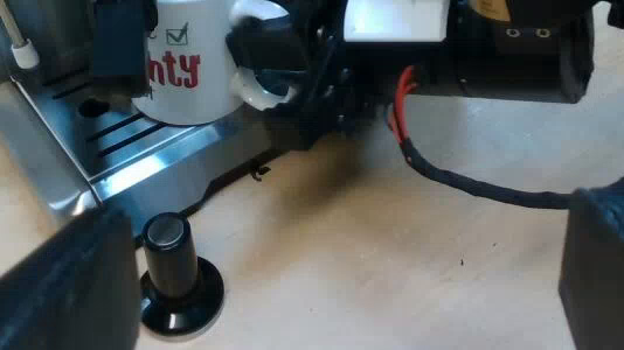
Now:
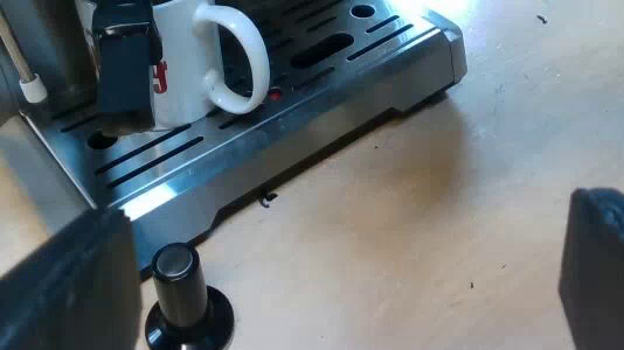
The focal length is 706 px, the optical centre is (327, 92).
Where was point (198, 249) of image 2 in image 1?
[189, 219]
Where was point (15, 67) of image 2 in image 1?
[7, 31]
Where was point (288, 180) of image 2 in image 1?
[281, 154]
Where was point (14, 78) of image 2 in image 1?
[6, 43]
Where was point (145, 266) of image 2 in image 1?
[136, 235]
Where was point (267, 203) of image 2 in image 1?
[259, 177]
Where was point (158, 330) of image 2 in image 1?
[147, 299]
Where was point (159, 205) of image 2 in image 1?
[150, 175]
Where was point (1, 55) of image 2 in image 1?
out of view
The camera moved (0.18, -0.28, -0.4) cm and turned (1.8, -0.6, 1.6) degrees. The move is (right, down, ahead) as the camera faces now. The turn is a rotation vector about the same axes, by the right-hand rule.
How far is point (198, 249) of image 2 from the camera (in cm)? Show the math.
Same point in image 1: (189, 219)
Lens distortion: small
Corrected for the turn = (189, 219) rotated by (-1.8, 0.6, -1.6) degrees = (200, 245)
Shift in y = 245 - 249 = -4 px, too small to triangulate
Depth by eye ≈ 45.6 cm
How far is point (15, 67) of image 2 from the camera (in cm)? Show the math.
Same point in image 1: (7, 31)
Lens distortion: small
Corrected for the turn = (7, 31) rotated by (-1.8, 0.6, -1.6) degrees = (15, 62)
Shift in y = 62 - 67 = -5 px, too small to triangulate
Depth by eye ≈ 45.1 cm
